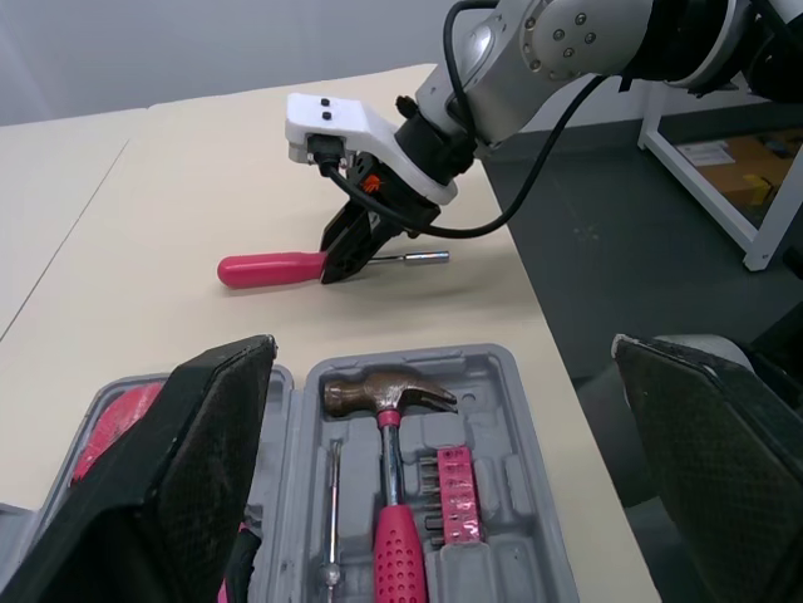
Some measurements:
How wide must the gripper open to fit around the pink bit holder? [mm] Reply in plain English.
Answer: The estimated width of the pink bit holder is 17 mm.
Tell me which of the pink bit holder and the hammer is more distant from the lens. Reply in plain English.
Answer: Of the pink bit holder and the hammer, the one farther from the camera is the hammer.
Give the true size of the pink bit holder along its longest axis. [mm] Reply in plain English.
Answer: The true length of the pink bit holder, not its pixel size, is 45 mm.
